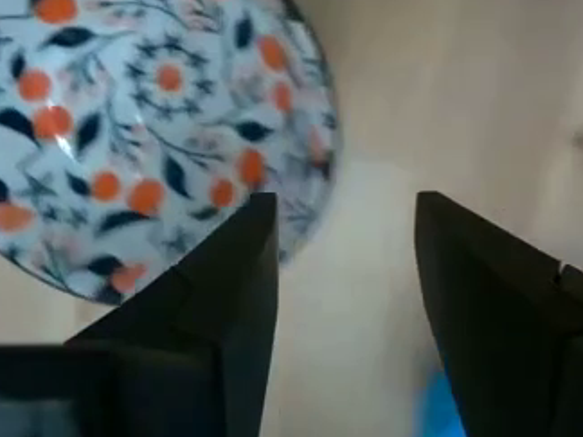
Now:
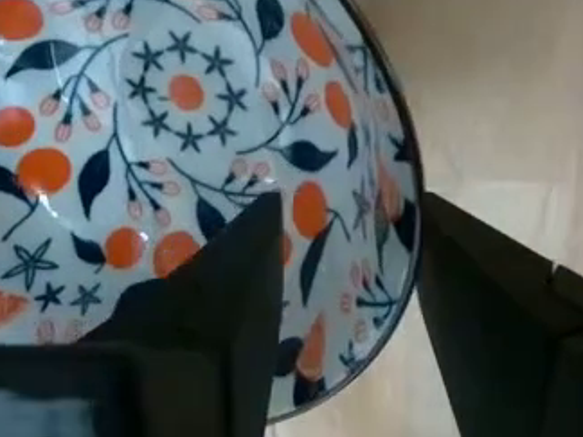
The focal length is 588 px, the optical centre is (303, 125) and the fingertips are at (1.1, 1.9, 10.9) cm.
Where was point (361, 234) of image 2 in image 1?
[289, 178]
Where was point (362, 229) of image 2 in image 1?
[290, 174]
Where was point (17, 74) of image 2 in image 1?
[47, 48]
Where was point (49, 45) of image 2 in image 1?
[75, 30]
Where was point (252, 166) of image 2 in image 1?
[210, 135]
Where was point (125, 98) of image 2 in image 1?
[121, 76]
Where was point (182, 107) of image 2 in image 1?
[164, 88]
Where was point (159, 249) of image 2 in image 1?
[131, 189]
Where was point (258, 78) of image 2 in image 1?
[225, 74]
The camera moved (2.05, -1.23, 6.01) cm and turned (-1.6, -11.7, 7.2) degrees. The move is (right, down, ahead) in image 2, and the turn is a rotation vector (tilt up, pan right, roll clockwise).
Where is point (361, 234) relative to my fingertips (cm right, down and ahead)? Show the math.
Match in image 1: (289, 178)
Lens distortion: small
Corrected for the turn = (289, 178) rotated by (1.6, 11.7, -7.2) degrees = (416, 156)
Shift in y = 156 − 234 = -78 px
Pixels from centre = 156 − 125 = 31 px
Depth = (focal length × move down − pixels from centre × move ahead) ÷ shift = (588 × (-1.23) − 31 × 6.01) ÷ (-78) = (-723.24 − 186.31) ÷ (-78) = -909.55 ÷ (-78) = 11.7 cm
Right of the camera = (x − centre x) × depth ÷ focal length = (361 − 303) × 11.7 ÷ 588 = 1.2 cm
Down from the camera = (y − centre y) × depth ÷ focal length = (234 − 125) × 11.7 ÷ 588 = 2.2 cm
Offset = (right, down, depth) − fingertips = (1.2, 2.2, 11.7) − (1.1, 1.9, 10.9) = (0.1, 0.3, 0.8) cm
Between the fingers? maybe
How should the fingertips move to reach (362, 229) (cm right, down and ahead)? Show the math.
Match in image 1: (290, 174)
Lens distortion: small
Corrected for the turn = (290, 174) rotated by (1.6, 11.7, -7.2) degrees = (416, 152)
Shift in y = 152 − 229 = -77 px
Pixels from centre = 152 − 125 = 27 px
Depth = (focal length × move down − pixels from centre × move ahead) ÷ shift = (588 × (-1.23) − 27 × 6.01) ÷ (-77) = (-723.24 − 162.27) ÷ (-77) = -885.51 ÷ (-77) = 11.5 cm
Right of the camera = (x − centre x) × depth ÷ focal length = (362 − 303) × 11.5 ÷ 588 = 1.2 cm
Down from the camera = (y − centre y) × depth ÷ focal length = (229 − 125) × 11.5 ÷ 588 = 2.0 cm
Offset = (right, down, depth) − fingertips = (1.2, 2.0, 11.5) − (1.1, 1.9, 10.9) = (0.1, 0.1, 0.6) cm
Between the fingers? yes
